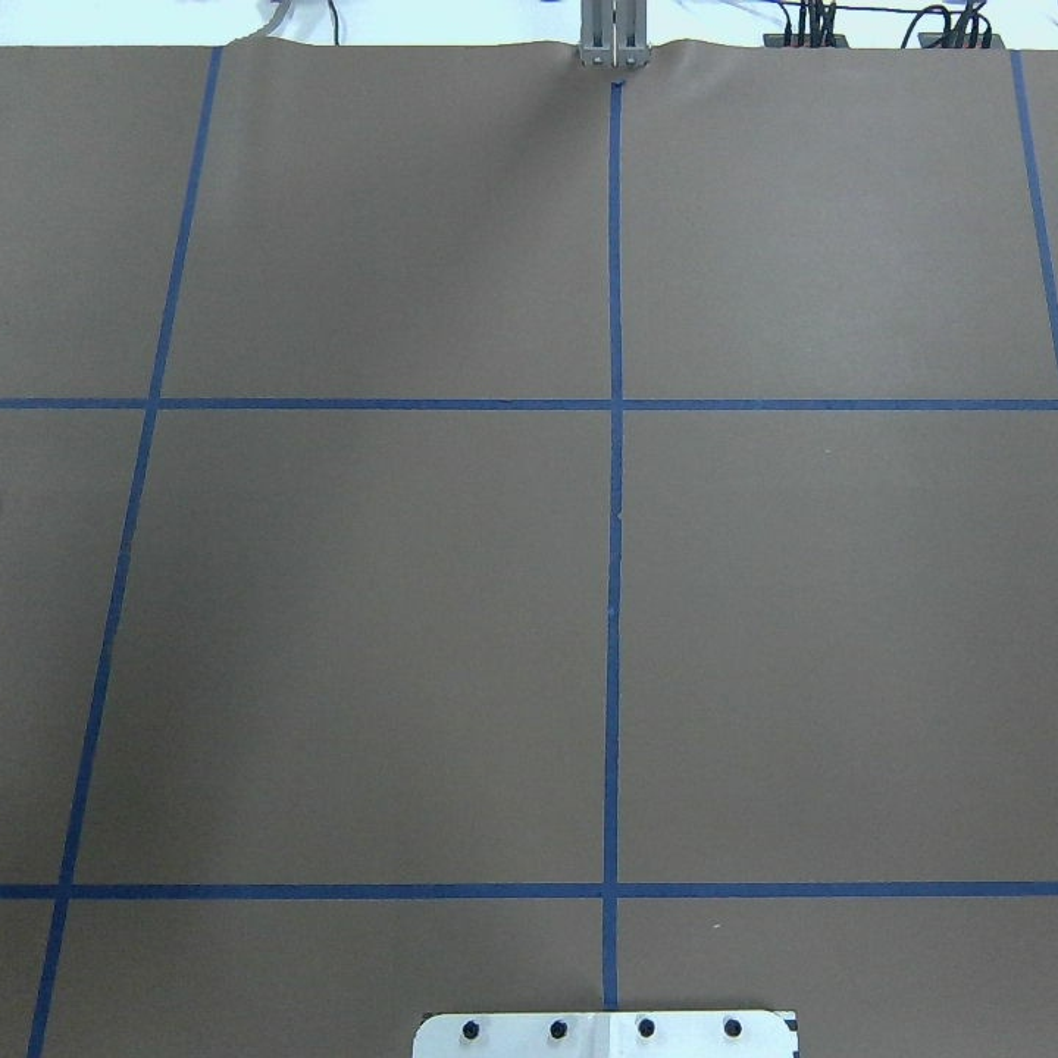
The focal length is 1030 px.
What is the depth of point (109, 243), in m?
0.950
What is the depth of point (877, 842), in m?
0.774
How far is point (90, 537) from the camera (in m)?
0.851
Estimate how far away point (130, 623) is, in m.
0.824
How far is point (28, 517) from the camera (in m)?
0.856
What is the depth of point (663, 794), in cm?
78.4
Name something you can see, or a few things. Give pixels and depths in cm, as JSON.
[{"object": "black background cables", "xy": [817, 18], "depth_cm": 113.1}]
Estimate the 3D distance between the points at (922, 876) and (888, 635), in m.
0.185
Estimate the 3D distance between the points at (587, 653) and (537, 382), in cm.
24.9
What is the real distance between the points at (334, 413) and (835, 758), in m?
0.512
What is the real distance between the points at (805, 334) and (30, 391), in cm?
68.6
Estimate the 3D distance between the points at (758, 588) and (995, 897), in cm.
29.0
